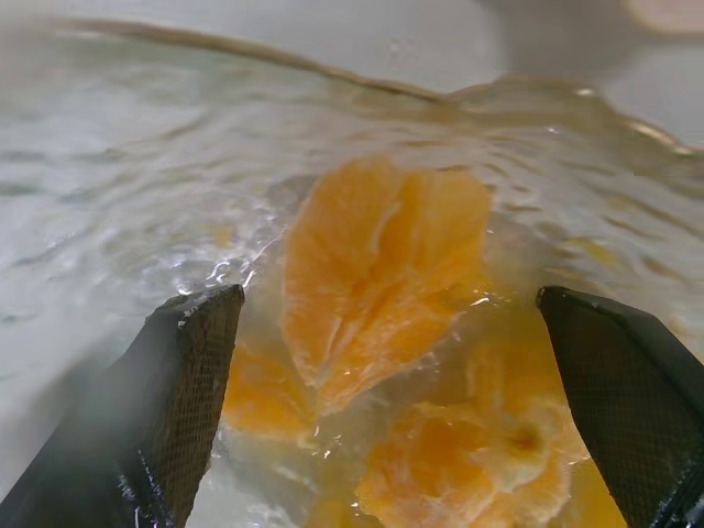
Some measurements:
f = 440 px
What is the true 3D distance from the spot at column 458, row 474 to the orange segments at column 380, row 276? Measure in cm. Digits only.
4.8
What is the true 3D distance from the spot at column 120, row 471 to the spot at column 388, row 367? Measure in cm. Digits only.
5.7
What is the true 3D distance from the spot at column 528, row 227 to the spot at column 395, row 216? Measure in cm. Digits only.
3.3
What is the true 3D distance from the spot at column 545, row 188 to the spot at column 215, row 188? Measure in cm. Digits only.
7.3
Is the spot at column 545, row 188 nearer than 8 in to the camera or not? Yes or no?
Yes.
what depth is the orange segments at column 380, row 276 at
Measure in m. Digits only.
0.086
